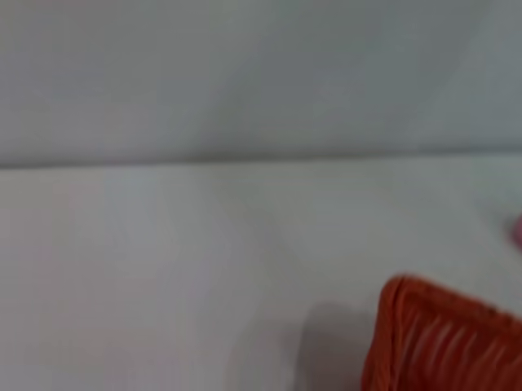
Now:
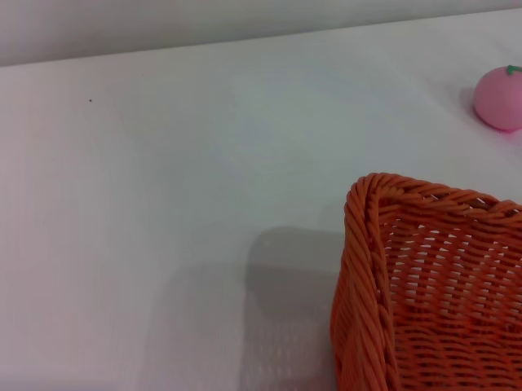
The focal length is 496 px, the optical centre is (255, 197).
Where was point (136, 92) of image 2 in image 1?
[247, 193]
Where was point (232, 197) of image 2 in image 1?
[308, 283]
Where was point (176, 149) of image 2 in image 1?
[271, 240]
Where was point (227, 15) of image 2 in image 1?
[320, 144]
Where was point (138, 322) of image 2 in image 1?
[234, 360]
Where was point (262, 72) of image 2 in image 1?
[340, 189]
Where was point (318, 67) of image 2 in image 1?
[385, 191]
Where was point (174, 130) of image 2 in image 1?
[271, 226]
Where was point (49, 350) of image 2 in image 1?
[176, 367]
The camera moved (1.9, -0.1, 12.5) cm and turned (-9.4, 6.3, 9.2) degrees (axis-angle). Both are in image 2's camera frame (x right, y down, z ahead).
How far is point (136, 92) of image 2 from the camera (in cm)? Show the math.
Same point in image 1: (247, 193)
Lens distortion: small
Without the rotation = (247, 193) rotated by (9.4, -6.3, -9.2) degrees = (185, 117)
Parallax in x = 185 - 136 = 49 px
Pixels from centre = 185 - 255 = -70 px
Depth = (focal length · move right - pixels from centre · move ahead) / parallax = (496 · 1.9 - (-70) · 12.5) / 49 = (942.4 - (-875)) / 49 = 1817.4 / 49 = 37.1 cm
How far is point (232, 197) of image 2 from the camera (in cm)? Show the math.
Same point in image 1: (308, 283)
Lens distortion: small
Without the rotation = (308, 283) rotated by (9.4, -6.3, -9.2) degrees = (259, 196)
Parallax in x = 259 - 232 = 27 px
Pixels from centre = 259 - 255 = 4 px
Depth = (focal length · move right - pixels from centre · move ahead) / parallax = (496 · 1.9 - 4 · 12.5) / 27 = (942.4 - 50) / 27 = 892.4 / 27 = 33.1 cm
